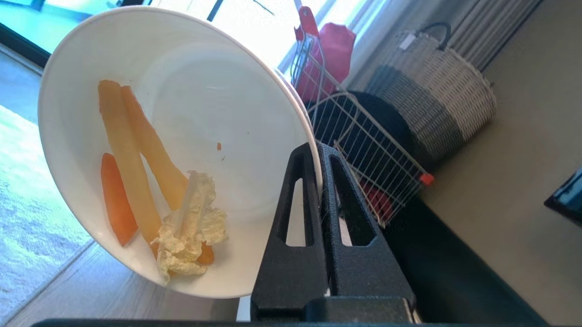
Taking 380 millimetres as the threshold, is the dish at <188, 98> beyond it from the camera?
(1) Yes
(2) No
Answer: 2
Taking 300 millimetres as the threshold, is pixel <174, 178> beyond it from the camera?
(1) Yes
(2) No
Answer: 2
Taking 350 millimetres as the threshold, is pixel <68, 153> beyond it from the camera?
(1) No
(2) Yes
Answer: 1
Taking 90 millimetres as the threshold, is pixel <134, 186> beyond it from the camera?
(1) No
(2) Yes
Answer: 2
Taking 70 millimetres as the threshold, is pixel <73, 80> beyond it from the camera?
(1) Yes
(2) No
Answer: 1
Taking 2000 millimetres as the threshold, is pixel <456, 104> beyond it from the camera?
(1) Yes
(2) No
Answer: 2
